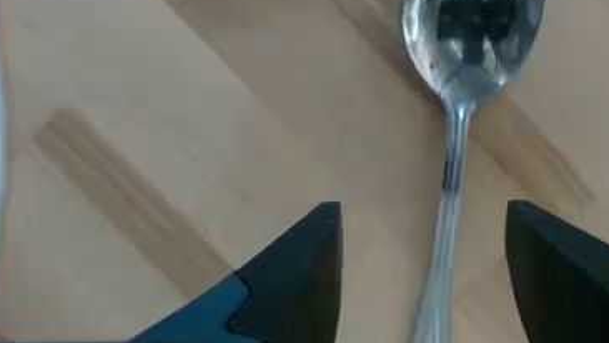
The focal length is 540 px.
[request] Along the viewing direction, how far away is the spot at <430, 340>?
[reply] Approximately 18.3 cm.
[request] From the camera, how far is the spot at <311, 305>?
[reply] The spot at <311, 305> sits about 7.9 cm away.
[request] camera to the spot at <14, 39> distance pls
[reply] 18.3 cm from the camera.
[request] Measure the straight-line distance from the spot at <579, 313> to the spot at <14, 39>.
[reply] That's roughly 18.0 cm.
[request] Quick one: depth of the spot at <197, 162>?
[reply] It's about 18.3 cm away.
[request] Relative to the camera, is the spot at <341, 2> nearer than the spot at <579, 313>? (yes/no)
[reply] no
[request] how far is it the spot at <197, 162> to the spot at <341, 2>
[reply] Straight line: 6.9 cm.
